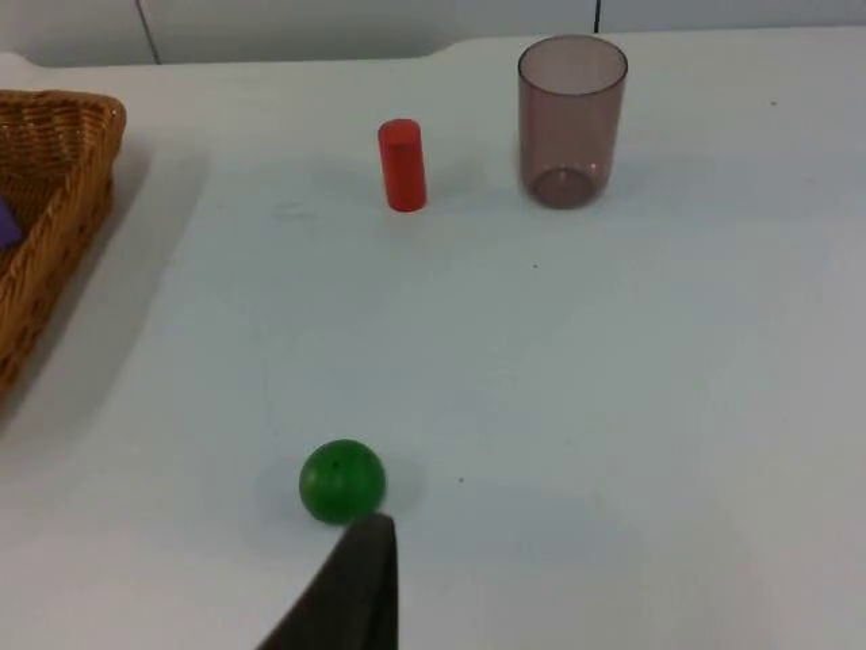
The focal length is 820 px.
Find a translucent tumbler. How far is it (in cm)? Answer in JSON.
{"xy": [570, 122], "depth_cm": 51.7}
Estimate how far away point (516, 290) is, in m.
0.53
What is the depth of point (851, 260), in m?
0.53
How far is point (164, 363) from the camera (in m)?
0.51
